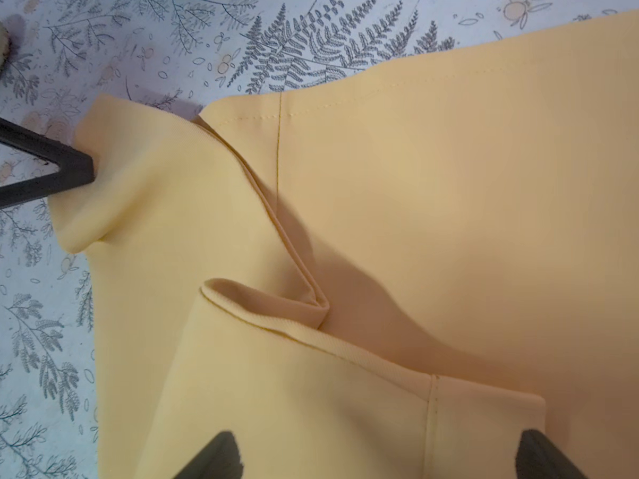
Let me know the depth of the spot at (197, 60).
Options: 14.9 centimeters | 26.4 centimeters | 82.8 centimeters | 46.8 centimeters

26.4 centimeters

Tell me how far it is between the spot at (197, 60) and the spot at (502, 197).
Options: 50.3 centimeters | 22.1 centimeters | 33.4 centimeters | 75.8 centimeters

22.1 centimeters

Judge whether the spot at (621, 124) lies more than 20 centimeters away from the camera.
Options: Yes | No

No

If you measured straight from the spot at (482, 219) to the spot at (380, 207) with a ruler, what would you get?
Options: 10.1 centimeters | 4.7 centimeters | 21.9 centimeters | 47.5 centimeters

4.7 centimeters

What depth does the camera see the spot at (502, 197) at?
Options: 14.2 centimeters | 9.0 centimeters | 3.6 centimeters | 5.7 centimeters

14.2 centimeters

How much is the distance from the spot at (621, 124) to the spot at (21, 0)?
Options: 53.2 centimeters | 28.2 centimeters

53.2 centimeters

